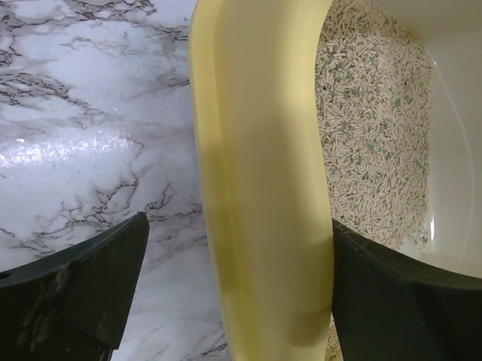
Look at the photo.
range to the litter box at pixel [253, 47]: 13.0 cm
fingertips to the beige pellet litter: 19.0 cm
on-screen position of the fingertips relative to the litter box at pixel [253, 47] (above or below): Below
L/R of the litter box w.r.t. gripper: Right
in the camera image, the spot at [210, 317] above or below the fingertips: Below
